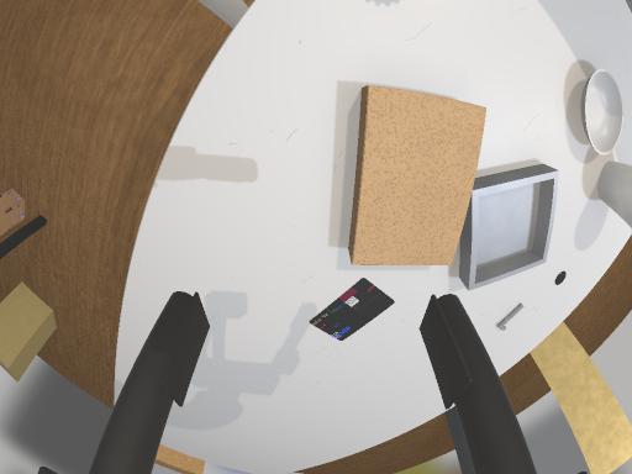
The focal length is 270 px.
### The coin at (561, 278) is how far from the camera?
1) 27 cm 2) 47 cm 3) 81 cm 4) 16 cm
1)

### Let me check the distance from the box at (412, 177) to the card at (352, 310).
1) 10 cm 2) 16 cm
2)

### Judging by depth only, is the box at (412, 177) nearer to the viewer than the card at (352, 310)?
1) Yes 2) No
1)

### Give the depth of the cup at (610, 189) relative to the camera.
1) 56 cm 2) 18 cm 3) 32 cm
2)

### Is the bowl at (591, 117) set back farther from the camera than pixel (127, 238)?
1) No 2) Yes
1)

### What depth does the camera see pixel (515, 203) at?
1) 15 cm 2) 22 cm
2)

